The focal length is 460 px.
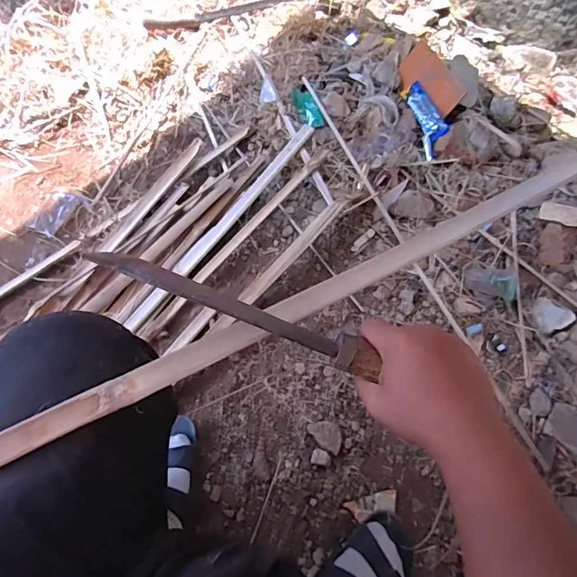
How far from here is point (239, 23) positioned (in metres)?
1.17

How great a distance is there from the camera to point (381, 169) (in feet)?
3.31

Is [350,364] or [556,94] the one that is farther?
[556,94]

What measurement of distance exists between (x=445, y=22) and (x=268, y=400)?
1150 mm

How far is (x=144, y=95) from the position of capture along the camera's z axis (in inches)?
43.69

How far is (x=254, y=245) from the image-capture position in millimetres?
945

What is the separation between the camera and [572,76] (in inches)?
47.80

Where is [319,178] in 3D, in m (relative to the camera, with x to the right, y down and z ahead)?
(0.068, -0.239, 0.998)

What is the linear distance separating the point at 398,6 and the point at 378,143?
0.53 meters

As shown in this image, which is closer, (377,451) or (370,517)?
(370,517)

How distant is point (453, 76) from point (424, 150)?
0.16 meters

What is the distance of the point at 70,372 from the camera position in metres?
0.39

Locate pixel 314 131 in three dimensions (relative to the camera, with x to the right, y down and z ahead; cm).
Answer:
(5.9, -35.2, 103.1)

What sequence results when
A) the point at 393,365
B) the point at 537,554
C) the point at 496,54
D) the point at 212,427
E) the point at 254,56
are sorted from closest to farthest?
1. the point at 537,554
2. the point at 393,365
3. the point at 212,427
4. the point at 254,56
5. the point at 496,54

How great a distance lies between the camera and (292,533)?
28.23 inches

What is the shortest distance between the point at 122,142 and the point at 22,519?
0.91 m

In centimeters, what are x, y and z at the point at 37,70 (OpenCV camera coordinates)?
(-59.1, -51.4, 108.1)

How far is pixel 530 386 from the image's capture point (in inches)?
33.54

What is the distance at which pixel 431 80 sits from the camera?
3.409ft

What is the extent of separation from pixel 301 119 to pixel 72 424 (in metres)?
0.87

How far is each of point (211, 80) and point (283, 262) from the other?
1.783 ft

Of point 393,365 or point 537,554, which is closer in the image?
point 537,554

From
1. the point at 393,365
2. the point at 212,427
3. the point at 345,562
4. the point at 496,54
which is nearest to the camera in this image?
the point at 393,365
